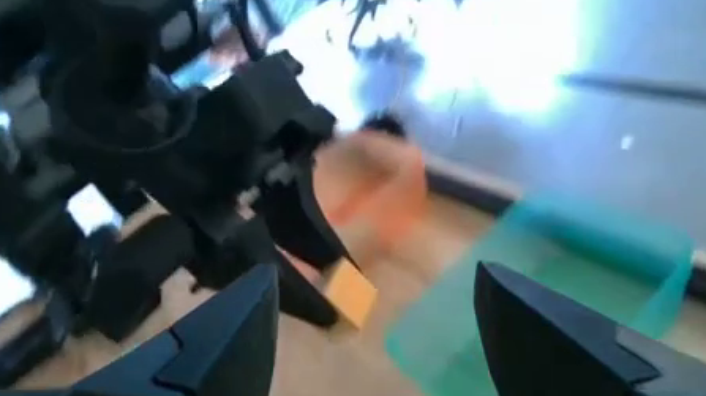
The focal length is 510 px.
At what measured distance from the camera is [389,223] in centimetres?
53.3

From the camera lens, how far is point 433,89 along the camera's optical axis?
2670 mm

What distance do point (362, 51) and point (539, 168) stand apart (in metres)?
1.77

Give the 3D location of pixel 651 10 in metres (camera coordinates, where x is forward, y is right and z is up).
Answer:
(2.401, 1.376, 0.869)

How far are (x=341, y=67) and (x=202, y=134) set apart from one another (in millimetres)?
3185

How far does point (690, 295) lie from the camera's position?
377mm

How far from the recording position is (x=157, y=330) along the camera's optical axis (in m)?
0.59

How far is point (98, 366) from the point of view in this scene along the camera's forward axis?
1.905ft

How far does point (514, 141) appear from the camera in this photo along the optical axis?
2.12m

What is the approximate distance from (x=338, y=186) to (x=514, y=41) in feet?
7.75

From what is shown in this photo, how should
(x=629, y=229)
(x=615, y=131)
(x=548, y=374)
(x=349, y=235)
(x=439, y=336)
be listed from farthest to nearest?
(x=615, y=131) > (x=349, y=235) > (x=439, y=336) > (x=629, y=229) > (x=548, y=374)

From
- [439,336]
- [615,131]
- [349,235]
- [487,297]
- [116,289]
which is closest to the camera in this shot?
[487,297]

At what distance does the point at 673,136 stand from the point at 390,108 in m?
1.30

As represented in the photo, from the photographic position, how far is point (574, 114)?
6.849 ft

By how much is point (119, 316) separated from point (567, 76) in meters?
2.39

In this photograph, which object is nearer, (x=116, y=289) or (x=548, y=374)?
(x=548, y=374)

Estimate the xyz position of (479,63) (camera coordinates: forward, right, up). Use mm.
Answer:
(2673, 649, 694)

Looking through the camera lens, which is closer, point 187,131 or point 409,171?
point 187,131

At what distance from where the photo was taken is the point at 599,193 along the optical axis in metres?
1.74

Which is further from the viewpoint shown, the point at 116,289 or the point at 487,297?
the point at 116,289

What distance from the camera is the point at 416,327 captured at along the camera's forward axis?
391mm

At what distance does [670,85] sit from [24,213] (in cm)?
217.0

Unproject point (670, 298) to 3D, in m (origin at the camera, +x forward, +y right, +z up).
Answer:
(0.341, 0.207, -0.066)
